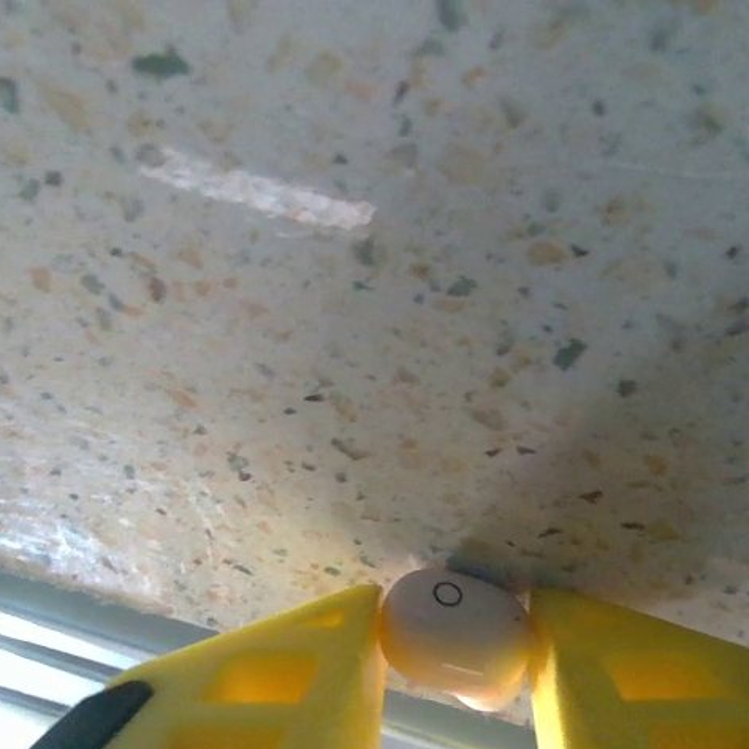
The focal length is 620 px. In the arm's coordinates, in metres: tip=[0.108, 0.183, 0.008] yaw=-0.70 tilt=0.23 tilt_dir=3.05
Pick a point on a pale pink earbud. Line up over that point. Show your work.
Pale pink earbud: pixel (453, 635)
Going straight down, the gripper lands at: (456, 616)
Offset right in the image ~ 0.001 m
Offset up in the image ~ 0.008 m, ignoring height (the point only appears below the landing spot because of the viewpoint)
Image right, in the arm's axes = (cos(yaw), sin(yaw)) = (cos(-0.70), sin(-0.70)) = (0.765, -0.644)
Image up, in the arm's axes = (-sin(yaw), cos(yaw)) = (0.644, 0.765)
Move = offset right * image right + offset up * image up = 0.001 * (0.765, -0.644) + 0.008 * (0.644, 0.765) = (0.006, 0.005) m
Goal = tip + move = (0.108, 0.183) + (0.006, 0.005) = (0.114, 0.188) m
Distance to move = sqrt(0.006**2 + 0.005**2) = 0.008 m
Already lined up (within 0.02 m)? 0.008 < 0.02, so yes
